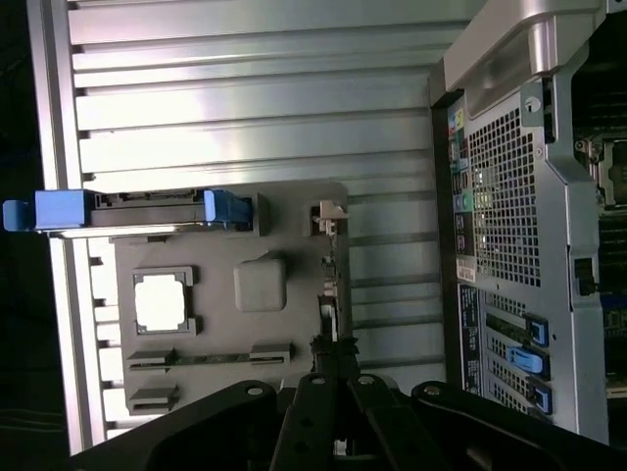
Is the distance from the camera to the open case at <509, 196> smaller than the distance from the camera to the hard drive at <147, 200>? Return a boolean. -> false
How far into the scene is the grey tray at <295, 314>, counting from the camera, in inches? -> Depth: 14.3 inches.
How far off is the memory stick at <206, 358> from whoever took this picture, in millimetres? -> 351 millimetres.
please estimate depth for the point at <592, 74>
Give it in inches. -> Close to 13.6 inches.
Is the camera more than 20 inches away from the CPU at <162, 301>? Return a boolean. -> false
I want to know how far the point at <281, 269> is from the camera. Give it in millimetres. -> Maybe 223 millimetres.
